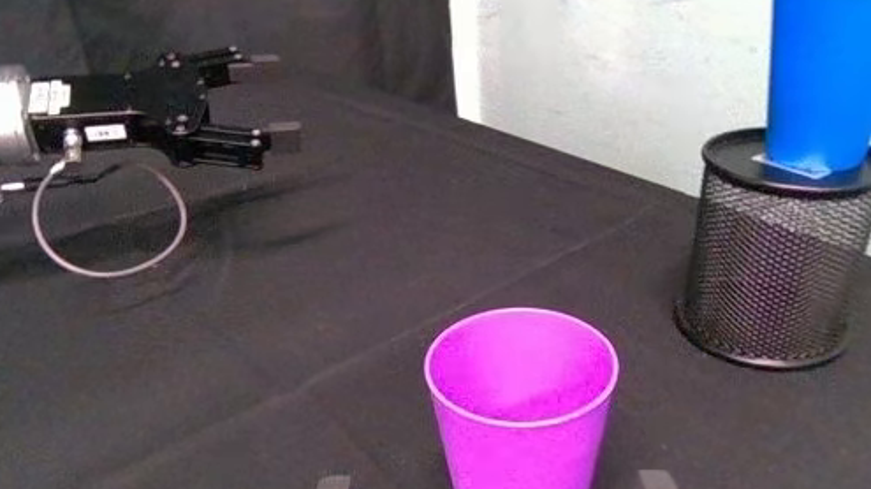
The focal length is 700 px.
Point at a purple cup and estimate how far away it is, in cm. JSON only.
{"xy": [523, 440], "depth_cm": 20.5}
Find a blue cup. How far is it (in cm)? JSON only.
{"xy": [843, 64], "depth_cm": 29.4}
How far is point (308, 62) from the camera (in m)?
0.939
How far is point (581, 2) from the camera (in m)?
0.900
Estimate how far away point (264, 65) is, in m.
0.471
